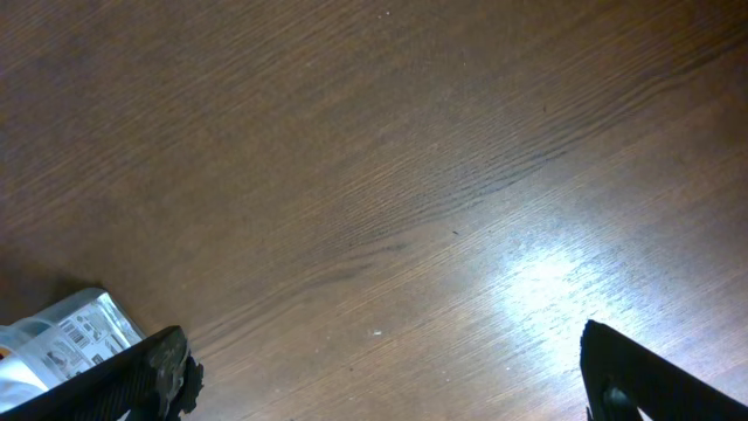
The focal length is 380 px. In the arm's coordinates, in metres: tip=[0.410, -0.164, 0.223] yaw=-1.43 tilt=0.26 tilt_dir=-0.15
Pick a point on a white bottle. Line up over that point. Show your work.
White bottle: at (61, 340)
Spot straight below the gripper: (352, 201)
Error right in the image ≈ -0.196 m
Error up in the image ≈ -0.081 m
Image right, in the arm's axes = (cos(yaw), sin(yaw)) = (cos(-1.43), sin(-1.43)) = (0.140, -0.990)
Image up, in the arm's axes = (-sin(yaw), cos(yaw)) = (0.990, 0.140)
Move = error right * image right + error up * image up = -0.196 * (0.140, -0.990) + (-0.081) * (0.990, 0.140) = (-0.108, 0.183) m
New position = tip + move = (0.410, -0.164) + (-0.108, 0.183) = (0.302, 0.019) m
Length of the move = sqrt((-0.108)^2 + 0.183^2) = 0.212 m
Lined up to begin with (within 0.02 m)? 0.212 >= 0.02, so no
